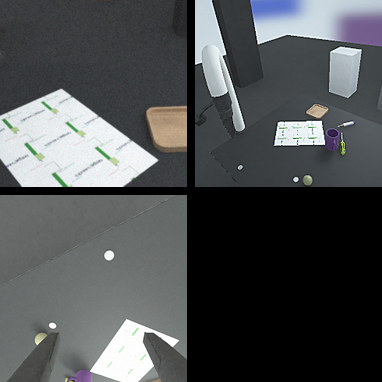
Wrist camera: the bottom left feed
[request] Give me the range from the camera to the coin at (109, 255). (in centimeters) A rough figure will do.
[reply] 36 centimeters.
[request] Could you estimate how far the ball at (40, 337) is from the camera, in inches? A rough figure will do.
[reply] 17 inches.
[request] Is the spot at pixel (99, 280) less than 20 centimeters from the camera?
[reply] No.
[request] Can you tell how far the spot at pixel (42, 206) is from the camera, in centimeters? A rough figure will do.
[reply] 98 centimeters.
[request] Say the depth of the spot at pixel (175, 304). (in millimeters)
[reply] 418 millimeters.
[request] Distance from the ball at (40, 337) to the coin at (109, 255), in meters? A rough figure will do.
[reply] 0.35 meters.
